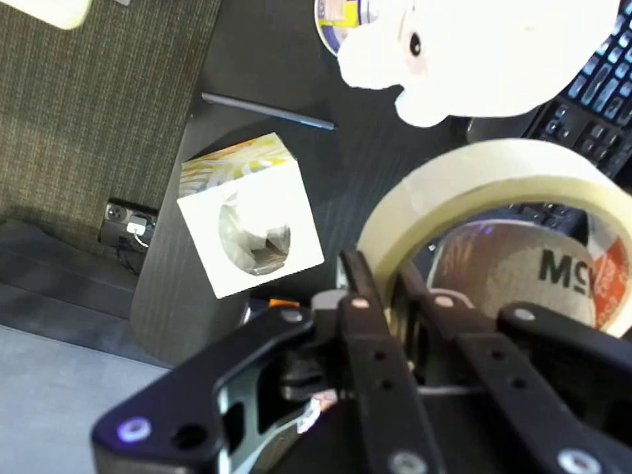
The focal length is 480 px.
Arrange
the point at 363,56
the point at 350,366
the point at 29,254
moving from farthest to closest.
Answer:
1. the point at 29,254
2. the point at 363,56
3. the point at 350,366

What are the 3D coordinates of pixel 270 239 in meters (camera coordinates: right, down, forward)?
(-0.047, 0.002, 0.500)

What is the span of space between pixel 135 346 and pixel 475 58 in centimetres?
93.1

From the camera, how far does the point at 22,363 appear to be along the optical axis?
0.916m

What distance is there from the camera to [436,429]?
8.8 centimetres

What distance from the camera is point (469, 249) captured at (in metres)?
0.166

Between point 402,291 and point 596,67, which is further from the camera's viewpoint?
point 596,67

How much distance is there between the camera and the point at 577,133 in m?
0.610

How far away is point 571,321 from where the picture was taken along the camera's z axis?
0.123 metres

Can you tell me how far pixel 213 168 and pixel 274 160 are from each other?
7.1 centimetres

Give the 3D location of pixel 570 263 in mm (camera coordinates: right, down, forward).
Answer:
(81, 8, 159)

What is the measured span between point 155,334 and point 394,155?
384mm

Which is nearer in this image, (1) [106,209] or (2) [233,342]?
(2) [233,342]

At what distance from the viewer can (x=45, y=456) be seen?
39.85 inches

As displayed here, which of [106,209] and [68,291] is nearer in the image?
[68,291]

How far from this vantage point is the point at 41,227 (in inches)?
48.97

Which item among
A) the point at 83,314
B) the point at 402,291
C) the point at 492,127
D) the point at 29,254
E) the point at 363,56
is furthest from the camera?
the point at 29,254

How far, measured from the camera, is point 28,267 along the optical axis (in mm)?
1079

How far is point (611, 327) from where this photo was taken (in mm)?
171

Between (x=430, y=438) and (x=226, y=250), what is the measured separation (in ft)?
1.307

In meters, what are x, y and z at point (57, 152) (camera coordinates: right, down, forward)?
(-0.649, -0.212, 1.179)

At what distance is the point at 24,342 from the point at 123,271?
381mm
